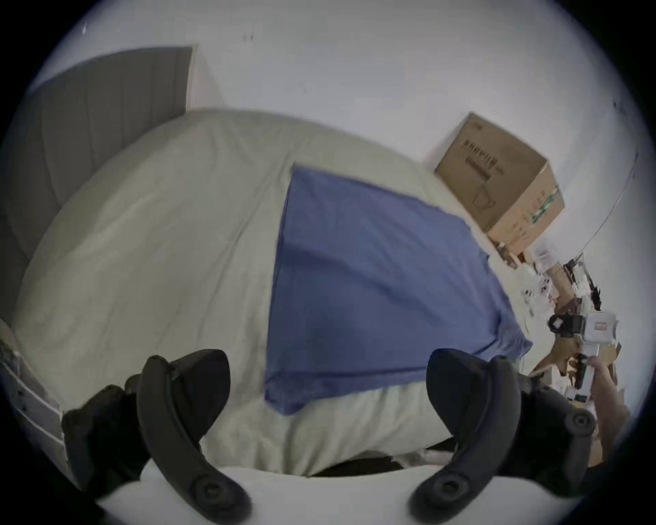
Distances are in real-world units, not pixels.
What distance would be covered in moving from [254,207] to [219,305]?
0.18 m

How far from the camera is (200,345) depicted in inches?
6.41

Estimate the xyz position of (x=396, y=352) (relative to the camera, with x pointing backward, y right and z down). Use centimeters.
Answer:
(-22.9, 9.0, 11.7)

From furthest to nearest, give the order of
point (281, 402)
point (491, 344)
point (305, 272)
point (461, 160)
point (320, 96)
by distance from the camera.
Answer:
point (461, 160) → point (320, 96) → point (491, 344) → point (305, 272) → point (281, 402)

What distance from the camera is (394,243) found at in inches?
14.66

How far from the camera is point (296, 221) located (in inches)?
12.45

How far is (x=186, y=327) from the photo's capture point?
167 millimetres

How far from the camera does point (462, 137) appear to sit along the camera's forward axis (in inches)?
32.37

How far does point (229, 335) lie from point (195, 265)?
104 millimetres

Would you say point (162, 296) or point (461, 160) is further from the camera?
point (461, 160)

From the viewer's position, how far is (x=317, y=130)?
0.72 m

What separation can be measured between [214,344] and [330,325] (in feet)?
0.44

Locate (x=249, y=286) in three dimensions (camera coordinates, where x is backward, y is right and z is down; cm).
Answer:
(-22.3, -9.6, 2.8)

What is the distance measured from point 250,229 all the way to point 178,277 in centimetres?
12.6

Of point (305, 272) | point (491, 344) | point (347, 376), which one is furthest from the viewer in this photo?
point (491, 344)

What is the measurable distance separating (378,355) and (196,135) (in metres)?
0.73

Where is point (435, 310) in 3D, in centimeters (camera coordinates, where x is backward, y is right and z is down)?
(-29.7, 18.4, 8.2)

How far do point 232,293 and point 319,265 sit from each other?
4.94 inches

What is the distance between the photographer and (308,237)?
302 millimetres

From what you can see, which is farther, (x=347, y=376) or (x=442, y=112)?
(x=442, y=112)

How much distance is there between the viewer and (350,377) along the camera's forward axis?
193 mm

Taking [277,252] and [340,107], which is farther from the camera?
[340,107]

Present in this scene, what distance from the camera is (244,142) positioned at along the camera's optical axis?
1.507 feet
